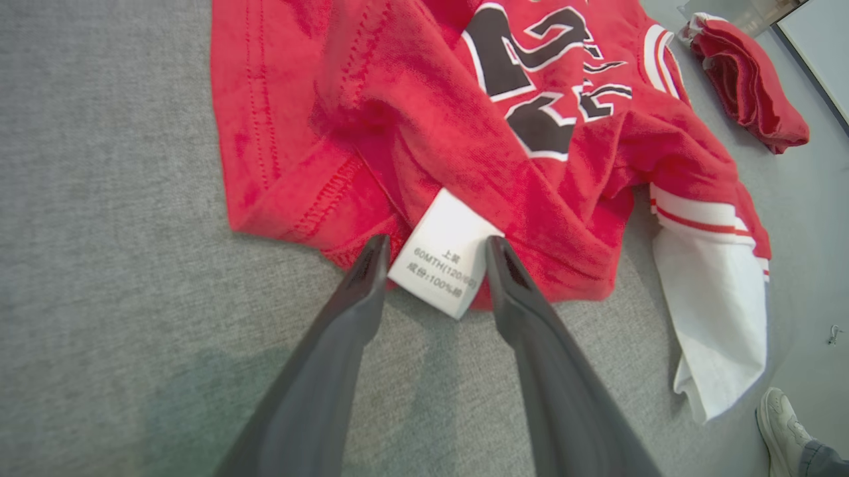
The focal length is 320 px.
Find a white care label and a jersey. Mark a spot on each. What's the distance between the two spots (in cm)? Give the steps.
White care label: pixel (440, 254), depth ≈ 10.3 cm
Jersey: pixel (430, 120), depth ≈ 9.9 cm
Difference across the image ≈ 4.2 cm
Depth difference = 10.3 − 9.9 = 0.4 cm
Total distance = √(difference across the image² + depth difference²) = √(4.2² + 0.4²) = 4.2 cm
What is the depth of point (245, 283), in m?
0.097
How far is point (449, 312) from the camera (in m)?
0.104
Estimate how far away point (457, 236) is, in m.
0.105
